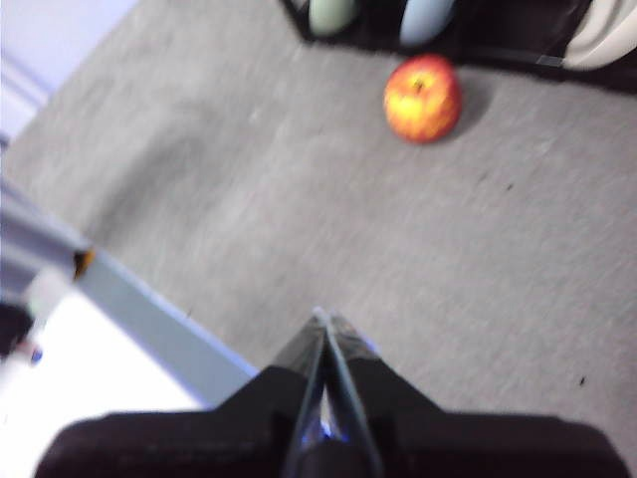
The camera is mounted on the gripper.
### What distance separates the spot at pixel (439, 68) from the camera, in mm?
roughly 394 millimetres

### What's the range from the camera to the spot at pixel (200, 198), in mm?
roughly 525 millimetres

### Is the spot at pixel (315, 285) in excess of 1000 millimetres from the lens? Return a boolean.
false

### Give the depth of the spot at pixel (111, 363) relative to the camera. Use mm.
roughly 465 millimetres

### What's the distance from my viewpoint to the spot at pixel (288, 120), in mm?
roughly 529 millimetres

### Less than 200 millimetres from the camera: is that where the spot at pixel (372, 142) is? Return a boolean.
false

